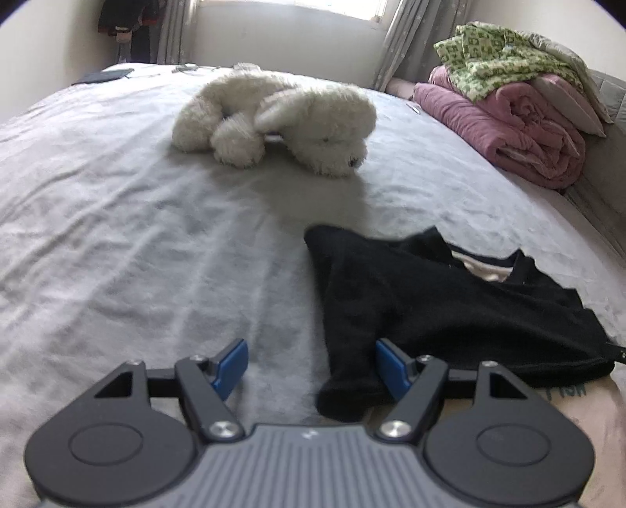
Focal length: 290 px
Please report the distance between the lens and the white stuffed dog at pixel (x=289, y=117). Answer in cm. 29.4 cm
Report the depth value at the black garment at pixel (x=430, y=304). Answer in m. 0.189 m
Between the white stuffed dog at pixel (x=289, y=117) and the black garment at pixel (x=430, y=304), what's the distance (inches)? 9.8 in
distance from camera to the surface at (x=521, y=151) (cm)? 67.0 cm
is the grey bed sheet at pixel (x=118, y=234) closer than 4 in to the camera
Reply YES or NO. NO
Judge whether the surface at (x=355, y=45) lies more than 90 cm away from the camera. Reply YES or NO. YES
